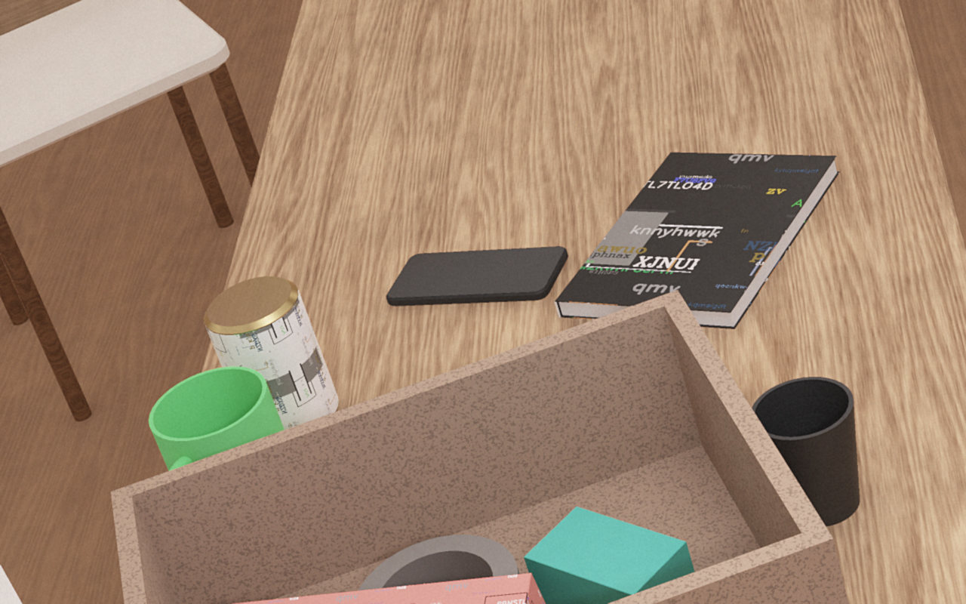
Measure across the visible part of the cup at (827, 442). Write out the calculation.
Physical span ≈ 8.4 cm
Edge pixels: (789, 381), (859, 492)
Span in pixels = √((859 - 789)² + (492 - 381)²) = 131 px
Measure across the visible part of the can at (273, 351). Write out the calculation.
Physical span ≈ 6.3 cm
Edge pixels: (236, 366), (315, 336)
Span in pixels = √((315 - 236)² + (366 - 336)²) = 85 px
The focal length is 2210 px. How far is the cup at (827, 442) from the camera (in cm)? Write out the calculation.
Distance = focal length · physical span / span in pixels = 2210 · 8.4 / 131 = 141.7 cm
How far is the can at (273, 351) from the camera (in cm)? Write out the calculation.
Distance = focal length · physical span / span in pixels = 2210 · 6.3 / 85 = 163.8 cm
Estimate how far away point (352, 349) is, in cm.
176.5
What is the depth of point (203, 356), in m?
3.396
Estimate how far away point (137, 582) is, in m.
1.364
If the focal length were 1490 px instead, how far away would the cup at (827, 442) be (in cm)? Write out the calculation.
Distance = focal length · physical span / span in pixels = 1490 · 8.4 / 131 = 95.5 cm
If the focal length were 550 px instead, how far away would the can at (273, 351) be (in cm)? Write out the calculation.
Distance = focal length · physical span / span in pixels = 550 · 6.3 / 85 = 40.8 cm
